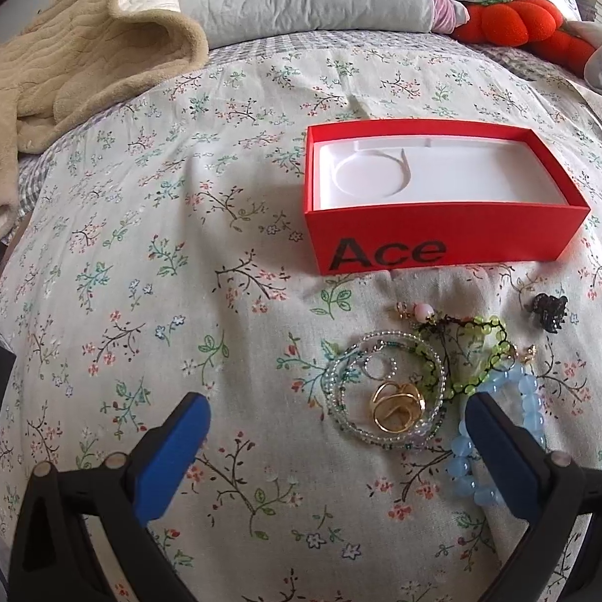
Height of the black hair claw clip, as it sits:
28 mm.
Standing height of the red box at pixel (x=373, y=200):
62 mm.
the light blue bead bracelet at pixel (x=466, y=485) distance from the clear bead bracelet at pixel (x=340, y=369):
95 mm.
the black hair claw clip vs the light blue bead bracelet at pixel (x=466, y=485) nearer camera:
The light blue bead bracelet.
